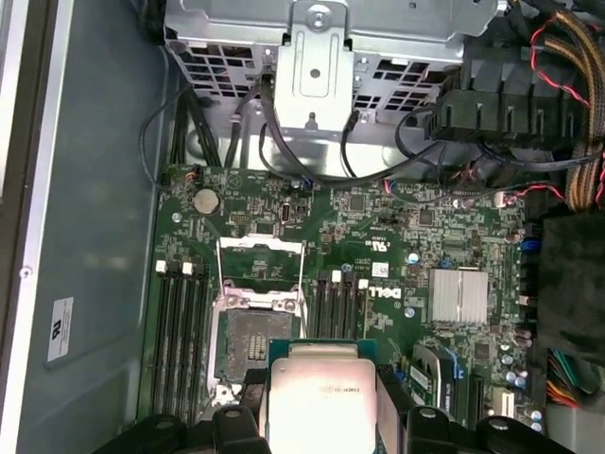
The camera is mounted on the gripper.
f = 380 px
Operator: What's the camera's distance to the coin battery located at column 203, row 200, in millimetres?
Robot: 302
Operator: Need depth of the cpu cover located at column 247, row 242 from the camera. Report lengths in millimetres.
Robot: 304
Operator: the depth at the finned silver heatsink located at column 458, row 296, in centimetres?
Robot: 29.8
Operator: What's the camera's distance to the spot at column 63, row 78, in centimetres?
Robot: 16.1
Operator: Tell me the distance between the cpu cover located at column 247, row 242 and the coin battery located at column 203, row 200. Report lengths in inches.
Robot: 1.9
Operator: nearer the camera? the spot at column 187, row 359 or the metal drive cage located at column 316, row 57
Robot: metal drive cage located at column 316, row 57
